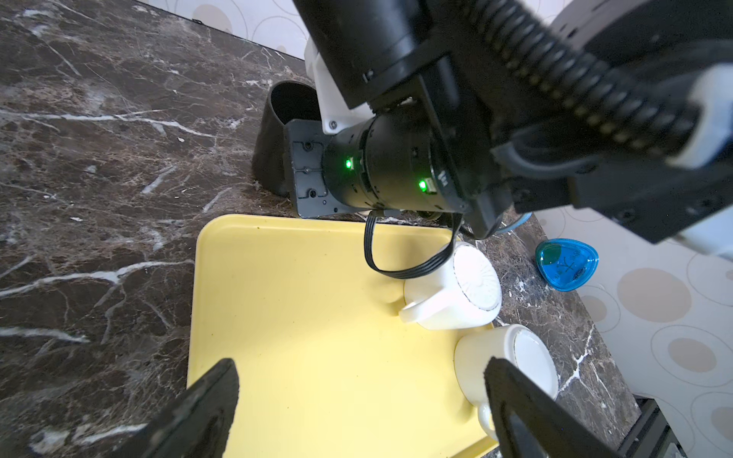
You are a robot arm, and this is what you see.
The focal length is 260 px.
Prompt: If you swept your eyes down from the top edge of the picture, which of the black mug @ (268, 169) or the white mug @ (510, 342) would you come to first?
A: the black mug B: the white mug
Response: A: the black mug

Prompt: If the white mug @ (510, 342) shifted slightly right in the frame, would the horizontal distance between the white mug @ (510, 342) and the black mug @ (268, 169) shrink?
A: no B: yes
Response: A: no

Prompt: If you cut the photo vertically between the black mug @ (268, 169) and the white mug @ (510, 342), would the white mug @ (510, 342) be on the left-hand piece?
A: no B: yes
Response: A: no

